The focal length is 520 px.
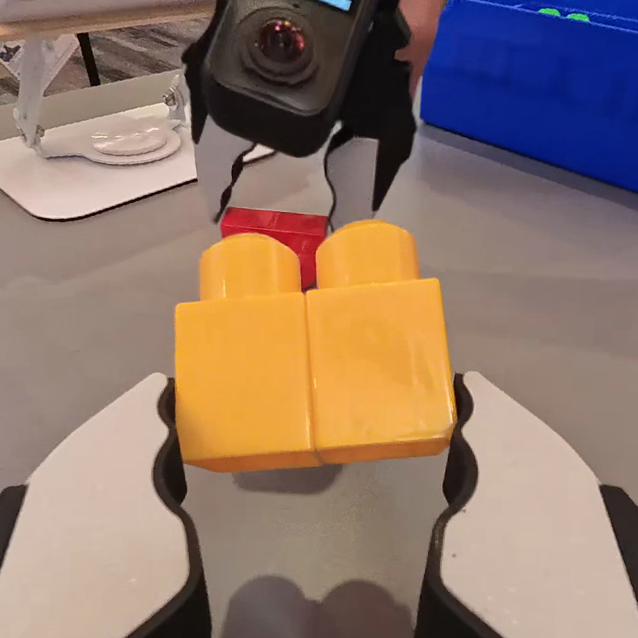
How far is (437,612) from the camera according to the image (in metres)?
0.065

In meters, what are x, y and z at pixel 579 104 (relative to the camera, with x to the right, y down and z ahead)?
(0.207, -0.160, 0.449)

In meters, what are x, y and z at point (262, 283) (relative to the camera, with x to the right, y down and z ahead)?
(-0.013, -0.006, 0.128)

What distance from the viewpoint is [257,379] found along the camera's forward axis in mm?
116

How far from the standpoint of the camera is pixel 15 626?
0.060m

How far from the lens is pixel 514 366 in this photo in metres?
0.274

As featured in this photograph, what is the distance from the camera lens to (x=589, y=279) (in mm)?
343

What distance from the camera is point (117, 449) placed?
9.4cm

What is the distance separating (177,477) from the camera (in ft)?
0.319

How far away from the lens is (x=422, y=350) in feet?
0.381

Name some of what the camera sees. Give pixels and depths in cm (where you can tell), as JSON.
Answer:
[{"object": "red two-stud block", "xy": [272, 227]}, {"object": "green block", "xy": [581, 18]}, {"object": "blue bin", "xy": [605, 111], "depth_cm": 43.7}]
